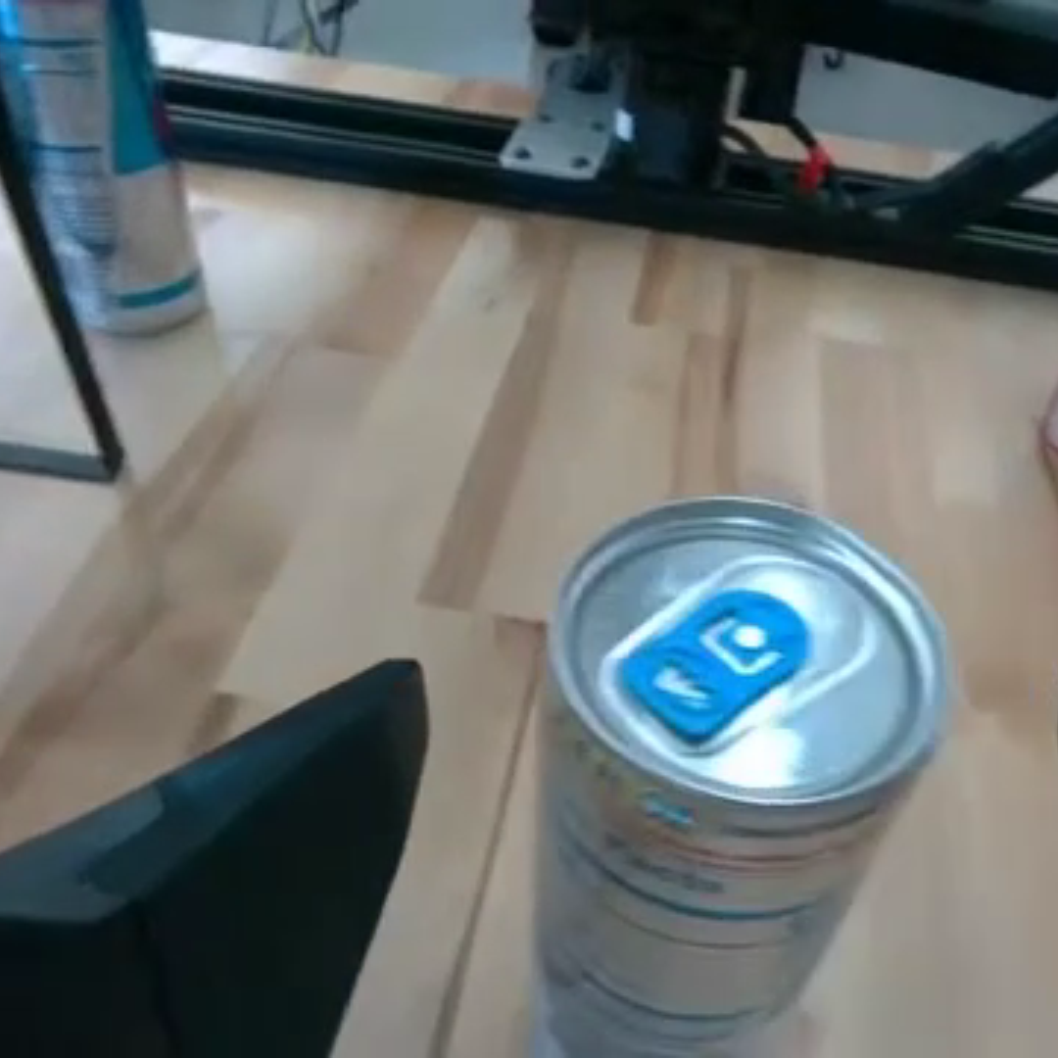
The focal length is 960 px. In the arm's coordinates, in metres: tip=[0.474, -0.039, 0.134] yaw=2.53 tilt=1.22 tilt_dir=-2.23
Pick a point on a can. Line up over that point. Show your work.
Can: pixel (742, 739)
Where the gripper would land: (743, 723)
Offset right in the image ≈ 0.001 m
Offset up in the image ≈ -0.001 m
Image right, in the arm's axes = (cos(yaw), sin(yaw)) = (cos(2.53), sin(2.53)) = (-0.819, 0.574)
Image up, in the arm's axes = (-sin(yaw), cos(yaw)) = (-0.574, -0.819)
Move = offset right × image right + offset up × image up = 0.001 × (-0.819, 0.574) + (-0.001) × (-0.574, -0.819) = (0.000, 0.001) m
Goal = tip + move = (0.474, -0.039) + (0.000, 0.001) = (0.474, -0.038) m
Distance to move = √(0.000² + 0.001²) = 0.001 m
Lined up before moving (within 0.02 m)? 0.001 < 0.02, so yes
